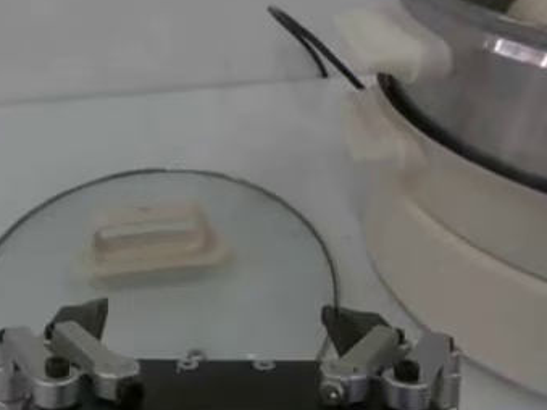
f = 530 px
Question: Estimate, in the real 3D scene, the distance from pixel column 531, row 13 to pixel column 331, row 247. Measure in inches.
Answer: 8.5 inches

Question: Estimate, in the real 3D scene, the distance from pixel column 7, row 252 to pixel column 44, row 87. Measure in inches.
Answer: 10.5 inches

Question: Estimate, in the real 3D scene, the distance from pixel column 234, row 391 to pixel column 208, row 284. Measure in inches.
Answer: 9.6 inches

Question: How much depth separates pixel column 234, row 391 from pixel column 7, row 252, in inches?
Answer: 9.9 inches

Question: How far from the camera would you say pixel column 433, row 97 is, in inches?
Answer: 12.0 inches

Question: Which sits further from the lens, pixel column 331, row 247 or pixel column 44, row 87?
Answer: Pixel column 44, row 87

